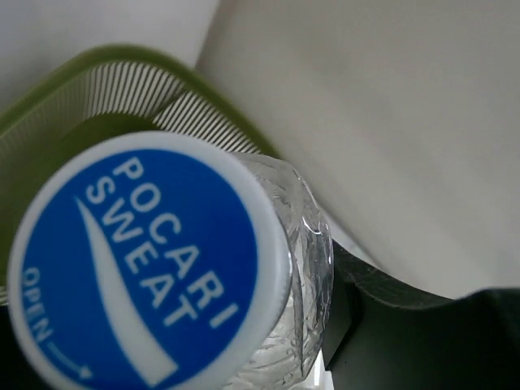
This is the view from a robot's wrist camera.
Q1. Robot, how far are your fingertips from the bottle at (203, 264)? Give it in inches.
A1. 3.5 in

